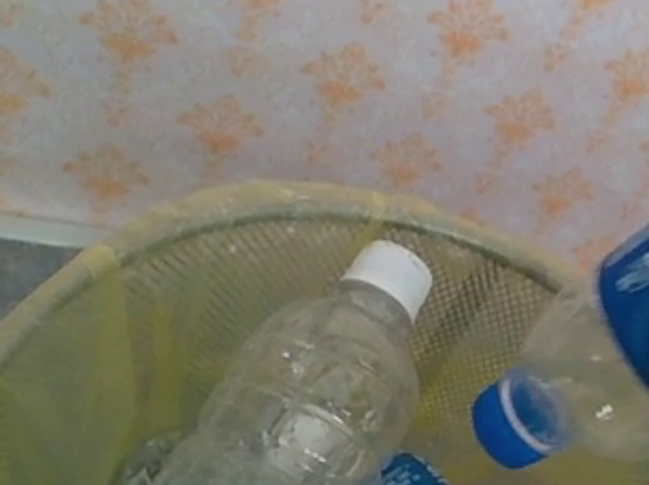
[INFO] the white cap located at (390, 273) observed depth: 30.2 cm
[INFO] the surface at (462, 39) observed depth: 57.9 cm
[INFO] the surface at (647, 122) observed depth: 64.4 cm
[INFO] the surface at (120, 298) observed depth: 26.7 cm
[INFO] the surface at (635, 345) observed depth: 21.9 cm
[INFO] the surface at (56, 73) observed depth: 57.7 cm
